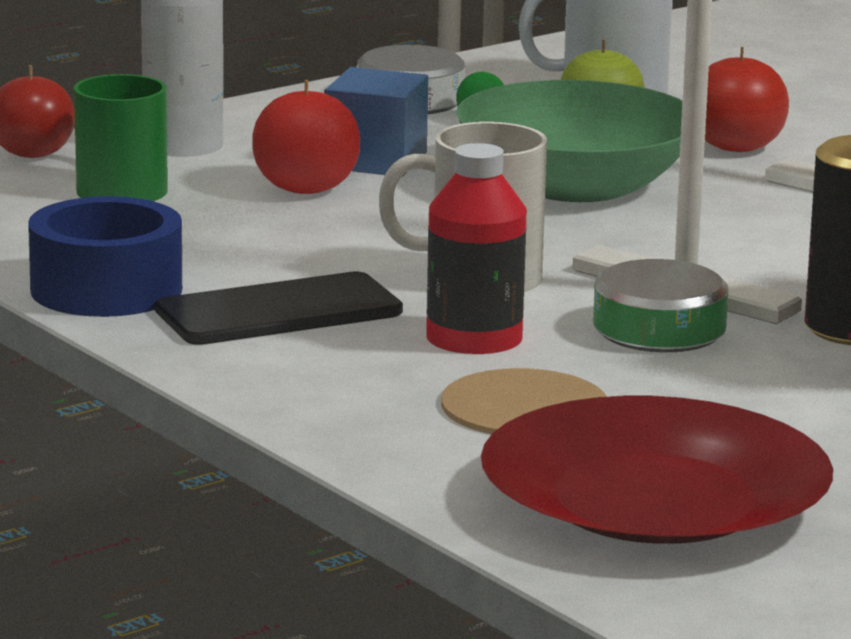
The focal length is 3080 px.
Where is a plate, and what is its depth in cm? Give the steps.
Position in the image: (656, 467)
Endpoints: (483, 469), (833, 469)
Apparent size = 833 - 483 = 350 px
Real size ≈ 19.5 cm
Distance = focal length · real size / apparent size = 3080 · 19.5 / 350 = 171.6 cm
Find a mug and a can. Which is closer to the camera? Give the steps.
Mug: pixel (121, 136), depth ≈ 216.1 cm
Can: pixel (660, 305), depth ≈ 191.9 cm
Compare the depths: 191.9 < 216.1
Answer: can
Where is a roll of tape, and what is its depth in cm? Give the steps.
Position in the image: (105, 255)
Endpoints: (29, 257), (181, 255)
Apparent size = √((181 - 29)² + (257 - 255)²) = 152 px
Real size ≈ 9.8 cm
Distance = focal length · real size / apparent size = 3080 · 9.8 / 152 = 198.6 cm
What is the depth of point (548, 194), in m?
2.192
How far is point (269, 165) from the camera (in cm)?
218.4
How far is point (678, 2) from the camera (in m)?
5.291
